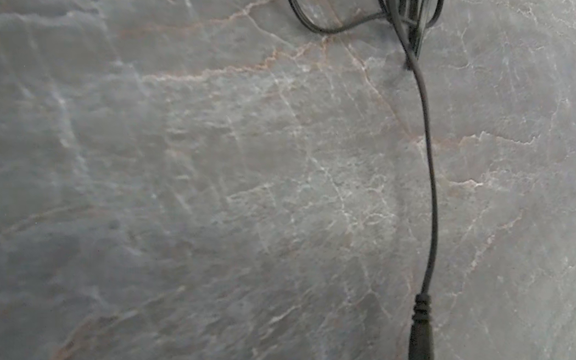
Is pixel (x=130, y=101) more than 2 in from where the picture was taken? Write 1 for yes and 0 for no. 1
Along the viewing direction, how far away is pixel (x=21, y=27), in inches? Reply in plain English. The distance from the camera to pixel (x=21, y=27) is 3.9 in.
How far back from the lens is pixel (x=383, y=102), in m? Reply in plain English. The depth of pixel (x=383, y=102) is 0.143 m.
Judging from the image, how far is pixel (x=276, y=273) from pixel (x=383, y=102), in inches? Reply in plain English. Going straight from pixel (x=276, y=273) to pixel (x=383, y=102) covers 3.0 in.
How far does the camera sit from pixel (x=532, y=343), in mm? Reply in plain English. Measured from the camera, pixel (x=532, y=343) is 150 mm away.
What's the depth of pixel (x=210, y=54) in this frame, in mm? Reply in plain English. The distance from the camera to pixel (x=210, y=54) is 117 mm.
